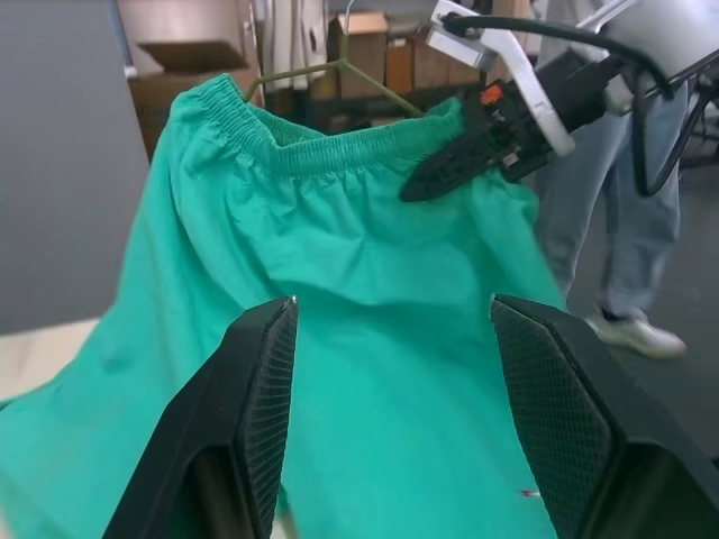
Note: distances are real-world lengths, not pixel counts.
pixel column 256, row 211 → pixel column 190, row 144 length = 6.2 cm
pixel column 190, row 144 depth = 29.2 cm
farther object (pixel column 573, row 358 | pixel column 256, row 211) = pixel column 256, row 211
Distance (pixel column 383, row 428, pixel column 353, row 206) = 15.0 cm
